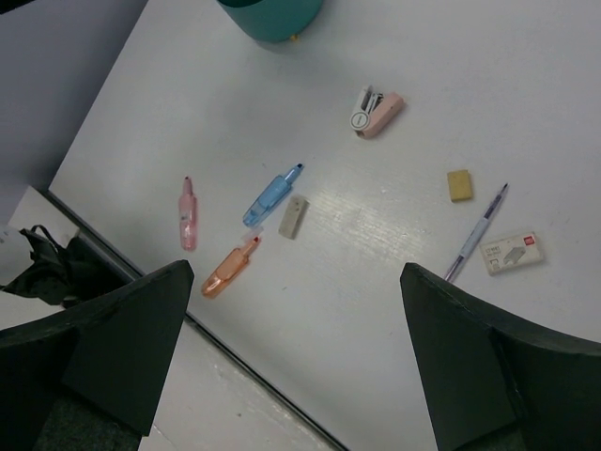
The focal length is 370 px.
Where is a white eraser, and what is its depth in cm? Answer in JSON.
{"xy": [516, 251], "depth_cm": 37.2}
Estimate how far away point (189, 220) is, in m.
0.554
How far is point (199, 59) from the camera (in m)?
0.624
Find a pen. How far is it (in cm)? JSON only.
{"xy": [481, 227], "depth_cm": 39.9}
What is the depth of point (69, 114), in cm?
73.0
